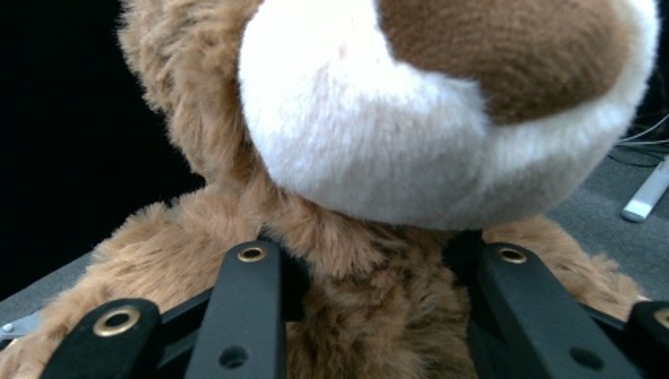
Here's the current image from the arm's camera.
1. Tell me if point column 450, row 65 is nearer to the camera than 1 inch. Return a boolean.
false
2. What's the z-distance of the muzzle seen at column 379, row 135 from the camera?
I'd estimate 2.4 inches.
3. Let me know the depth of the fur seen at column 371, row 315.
Approximately 3.1 inches.
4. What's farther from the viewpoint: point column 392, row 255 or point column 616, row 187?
Point column 616, row 187, it's more distant.
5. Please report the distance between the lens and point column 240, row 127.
Roughly 3.1 inches from the viewpoint.
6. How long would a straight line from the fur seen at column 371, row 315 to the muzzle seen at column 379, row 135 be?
I get 1.7 inches.
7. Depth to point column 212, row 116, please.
That's 3.1 inches.
